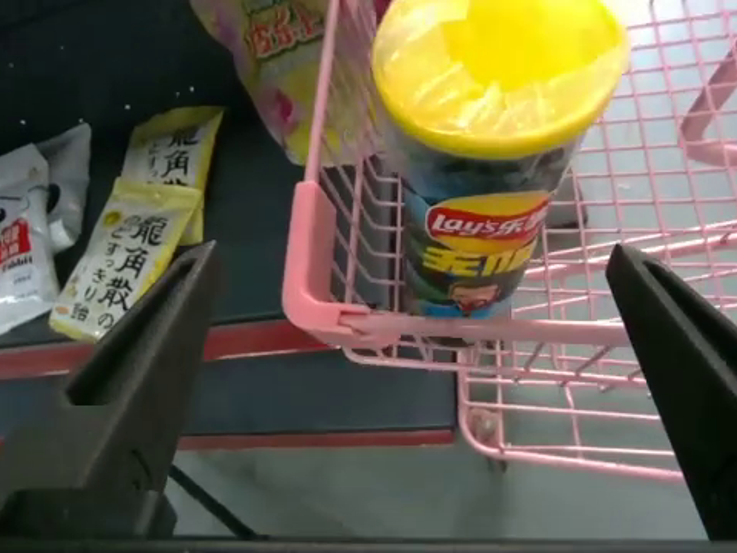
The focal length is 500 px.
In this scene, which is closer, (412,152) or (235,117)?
(412,152)

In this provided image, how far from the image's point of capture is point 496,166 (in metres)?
0.138

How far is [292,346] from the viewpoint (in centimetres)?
50.1

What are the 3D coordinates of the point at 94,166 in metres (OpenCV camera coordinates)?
(-0.359, -0.144, 0.666)

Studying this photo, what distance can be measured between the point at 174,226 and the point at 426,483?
1.986 feet

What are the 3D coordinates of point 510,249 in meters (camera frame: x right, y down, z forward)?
(0.054, -0.010, 0.190)

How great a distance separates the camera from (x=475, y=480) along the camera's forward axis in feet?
2.780

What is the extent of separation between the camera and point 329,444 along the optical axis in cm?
87.4

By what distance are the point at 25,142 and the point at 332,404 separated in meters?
0.600

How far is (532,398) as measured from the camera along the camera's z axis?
871mm

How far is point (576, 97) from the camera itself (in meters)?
0.129

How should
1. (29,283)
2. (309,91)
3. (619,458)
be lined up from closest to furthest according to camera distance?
1. (309,91)
2. (29,283)
3. (619,458)

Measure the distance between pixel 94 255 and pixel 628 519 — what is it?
0.830 meters

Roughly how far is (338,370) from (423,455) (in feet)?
0.695

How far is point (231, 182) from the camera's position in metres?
0.579

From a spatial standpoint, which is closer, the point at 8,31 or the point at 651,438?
the point at 8,31

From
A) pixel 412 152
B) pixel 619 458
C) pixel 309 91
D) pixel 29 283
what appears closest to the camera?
pixel 412 152

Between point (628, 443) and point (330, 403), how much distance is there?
0.483 metres

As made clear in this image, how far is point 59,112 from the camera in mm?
657

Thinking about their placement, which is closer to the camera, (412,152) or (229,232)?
(412,152)

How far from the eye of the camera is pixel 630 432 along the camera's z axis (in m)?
0.798

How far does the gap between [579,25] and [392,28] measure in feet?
0.166

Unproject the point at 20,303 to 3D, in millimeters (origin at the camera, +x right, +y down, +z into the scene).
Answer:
(-400, 31, 584)
